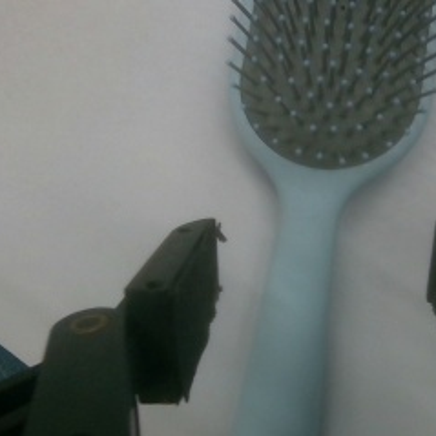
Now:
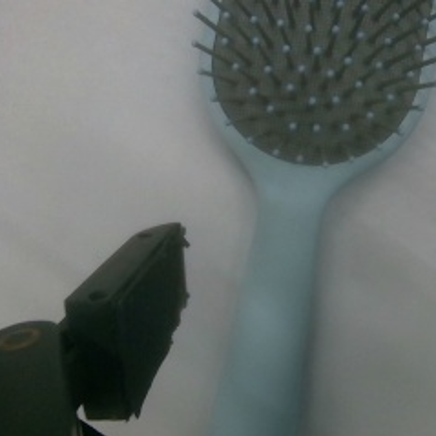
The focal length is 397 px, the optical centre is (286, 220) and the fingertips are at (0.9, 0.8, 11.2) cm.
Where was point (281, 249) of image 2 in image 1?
[302, 247]
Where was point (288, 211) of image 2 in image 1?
[307, 212]
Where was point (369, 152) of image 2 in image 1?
[380, 156]
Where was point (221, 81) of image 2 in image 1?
[247, 93]
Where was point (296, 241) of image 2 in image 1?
[315, 240]
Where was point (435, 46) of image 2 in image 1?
[433, 62]
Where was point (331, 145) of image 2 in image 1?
[346, 149]
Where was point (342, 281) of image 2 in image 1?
[357, 283]
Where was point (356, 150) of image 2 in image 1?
[368, 154]
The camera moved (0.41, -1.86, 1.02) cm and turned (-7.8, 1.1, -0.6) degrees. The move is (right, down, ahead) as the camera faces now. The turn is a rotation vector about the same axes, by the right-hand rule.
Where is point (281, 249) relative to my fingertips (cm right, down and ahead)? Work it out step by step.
Same point in image 1: (302, 247)
Lens distortion: small
Corrected for the turn = (302, 247) rotated by (7.8, -1.1, 0.6) degrees = (294, 193)
Disparity in y = 193 − 249 = -56 px
Pixels from centre = 193 − 220 = -27 px
Depth = (focal length × move down − pixels from centre × move ahead) / disparity = (397 × (-1.86) − (-27) × 1.02) / (-56) = (-738.42 − (-27.54)) / (-56) = -710.88 / (-56) = 12.7 cm
Right of the camera = (x − centre x) × depth / focal length = (281 − 286) × 12.7 / 397 = -0.2 cm
Down from the camera = (y − centre y) × depth / focal length = (249 − 220) × 12.7 / 397 = 0.9 cm
Offset = (right, down, depth) − fingertips = (-0.2, 0.9, 12.7) − (0.9, 0.8, 11.2) = (-1.1, 0.1, 1.5) cm
Would closing now pinch that exact spot? maybe
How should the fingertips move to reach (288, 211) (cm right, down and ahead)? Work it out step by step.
Same point in image 1: (307, 212)
Lens distortion: small
Corrected for the turn = (307, 212) rotated by (7.8, -1.1, 0.6) degrees = (300, 158)
Disparity in y = 158 − 211 = -53 px
Pixels from centre = 158 − 220 = -62 px
Depth = (focal length × move down − pixels from centre × move ahead) / disparity = (397 × (-1.86) − (-62) × 1.02) / (-53) = (-738.42 − (-63.24)) / (-53) = -675.18 / (-53) = 12.7 cm
Right of the camera = (x − centre x) × depth / focal length = (288 − 286) × 12.7 / 397 = 0.1 cm
Down from the camera = (y − centre y) × depth / focal length = (211 − 220) × 12.7 / 397 = -0.3 cm
Offset = (right, down, depth) − fingertips = (0.1, -0.3, 12.7) − (0.9, 0.8, 11.2) = (-0.8, -1.1, 1.5) cm
Would closing now pinch that exact spot? no
